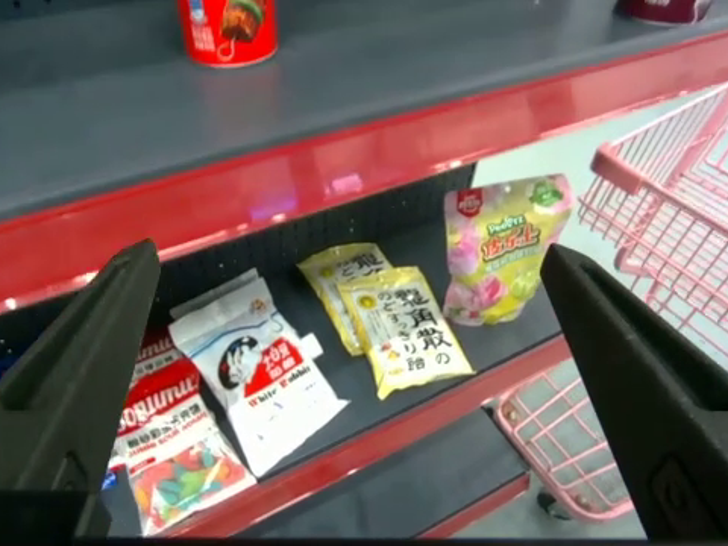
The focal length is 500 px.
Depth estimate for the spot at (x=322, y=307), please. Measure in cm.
72.1 cm
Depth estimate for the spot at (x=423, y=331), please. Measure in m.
0.679 m
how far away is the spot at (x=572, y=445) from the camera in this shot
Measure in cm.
111.8 cm
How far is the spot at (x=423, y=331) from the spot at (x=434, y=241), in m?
0.209 m
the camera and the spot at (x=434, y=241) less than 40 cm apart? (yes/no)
no
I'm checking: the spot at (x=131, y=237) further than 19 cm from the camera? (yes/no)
yes
